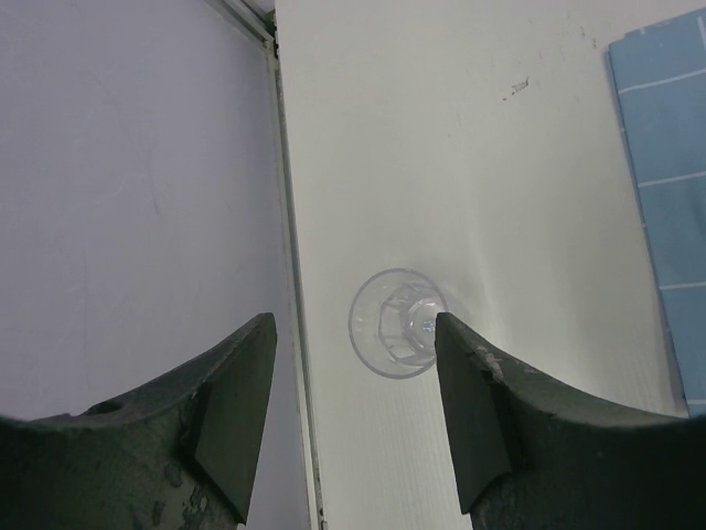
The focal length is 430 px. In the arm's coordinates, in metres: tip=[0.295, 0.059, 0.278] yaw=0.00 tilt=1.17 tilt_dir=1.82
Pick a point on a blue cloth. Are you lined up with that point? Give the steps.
Blue cloth: at (658, 63)
Going straight down, the gripper lands at: (507, 342)
Error right in the image ≈ 0.139 m
Error up in the image ≈ 0.220 m
Image right, in the arm's axes = (cos(yaw), sin(yaw)) = (cos(0.00), sin(0.00)) = (1.000, 0.000)
Image up, in the arm's axes = (-sin(yaw), cos(yaw)) = (0.000, 1.000)
Move = error right × image right + error up × image up = 0.139 × (1.000, 0.000) + 0.220 × (0.000, 1.000) = (0.139, 0.220) m
Target = tip + move = (0.295, 0.059) + (0.139, 0.220) = (0.434, 0.279) m
Length of the move = √(0.139² + 0.220²) = 0.260 m
Lined up (within 0.02 m)? 0.260 ≥ 0.02, so no
